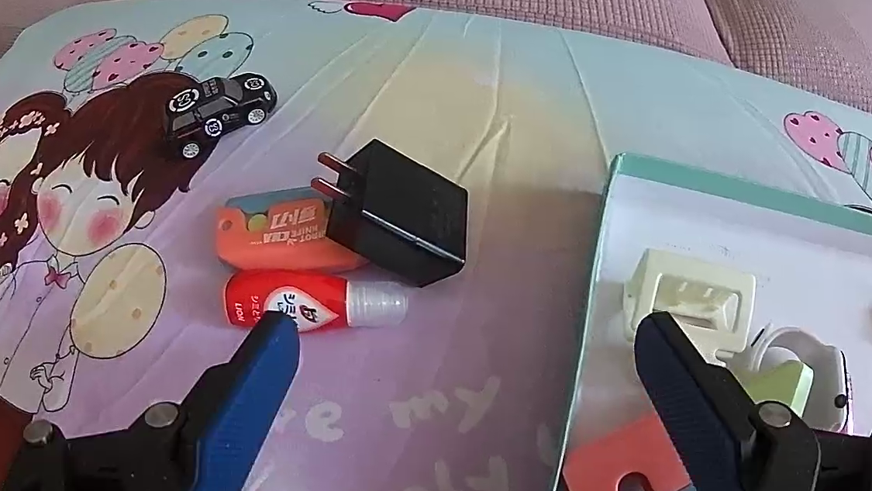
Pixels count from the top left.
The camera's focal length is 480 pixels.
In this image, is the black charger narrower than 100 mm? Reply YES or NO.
YES

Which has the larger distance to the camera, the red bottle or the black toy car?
The black toy car

